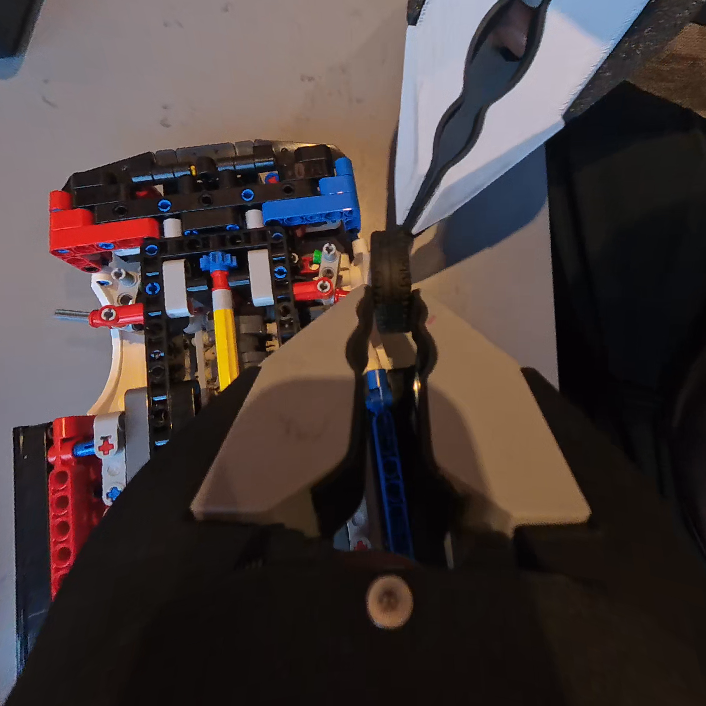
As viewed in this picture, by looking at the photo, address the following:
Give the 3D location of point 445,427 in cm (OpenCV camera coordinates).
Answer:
(2.0, 1.5, 7.9)

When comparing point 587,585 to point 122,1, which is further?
point 122,1

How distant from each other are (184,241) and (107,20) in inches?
5.99

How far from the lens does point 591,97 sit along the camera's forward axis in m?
0.112

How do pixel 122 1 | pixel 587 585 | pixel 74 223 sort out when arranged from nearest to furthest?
pixel 587 585 → pixel 74 223 → pixel 122 1

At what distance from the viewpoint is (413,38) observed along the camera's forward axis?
0.119m

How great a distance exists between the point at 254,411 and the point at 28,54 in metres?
0.249

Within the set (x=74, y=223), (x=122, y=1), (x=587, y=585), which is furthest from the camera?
(x=122, y=1)

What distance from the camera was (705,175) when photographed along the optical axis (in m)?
0.291

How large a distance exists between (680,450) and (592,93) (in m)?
0.296

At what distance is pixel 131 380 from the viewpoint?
193mm

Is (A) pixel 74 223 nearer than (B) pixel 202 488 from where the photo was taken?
No

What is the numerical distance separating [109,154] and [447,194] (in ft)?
0.589

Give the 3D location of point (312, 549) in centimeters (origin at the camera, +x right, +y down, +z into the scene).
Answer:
(-0.5, 2.9, 6.1)

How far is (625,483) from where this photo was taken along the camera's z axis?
6.5 centimetres

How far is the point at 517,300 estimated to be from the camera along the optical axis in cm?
21.1

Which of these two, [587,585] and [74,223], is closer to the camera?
[587,585]

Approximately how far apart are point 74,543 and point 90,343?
0.102 meters

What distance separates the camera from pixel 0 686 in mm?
209

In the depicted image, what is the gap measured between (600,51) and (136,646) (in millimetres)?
172

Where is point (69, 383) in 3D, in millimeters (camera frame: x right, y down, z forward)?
(-135, 13, 210)

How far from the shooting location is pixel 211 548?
0.064 meters

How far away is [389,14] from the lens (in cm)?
20.9
